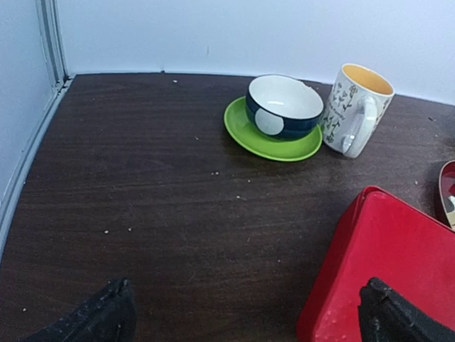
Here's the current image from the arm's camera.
**From the camera's view, is the red box at (x=388, y=240) to the left of my hand? (Y/N)**
N

**Can you tell if the blue-white bowl at (x=298, y=106) is to the right of your hand? (Y/N)**
Y

**Looking at this image, is the green saucer at (x=242, y=130) placed to the right or the left of the red box at (x=388, y=240)?**
left

**Judging by depth from the camera, is the green saucer at (x=242, y=130) farther or closer than the red box at (x=388, y=240)?**
farther

**To end up at the blue-white bowl at (x=298, y=106), does the red box at (x=388, y=240) have to move farther from the camera or closer to it?**
farther

